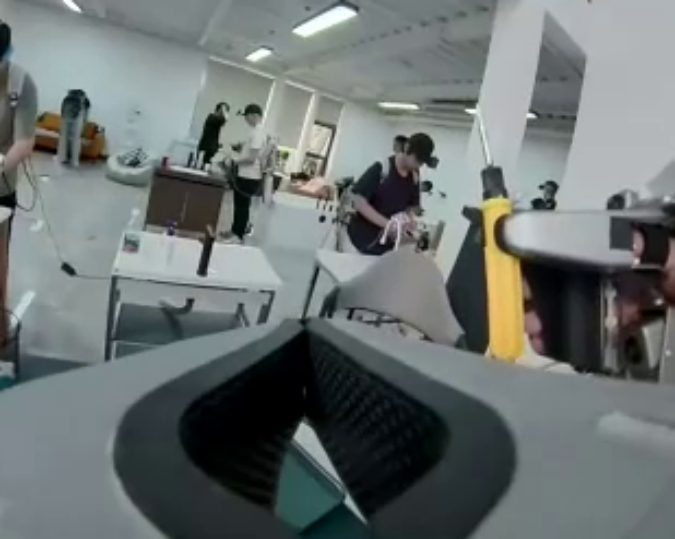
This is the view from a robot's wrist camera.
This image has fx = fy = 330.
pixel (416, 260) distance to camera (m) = 1.4
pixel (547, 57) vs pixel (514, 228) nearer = pixel (514, 228)
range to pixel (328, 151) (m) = 5.0
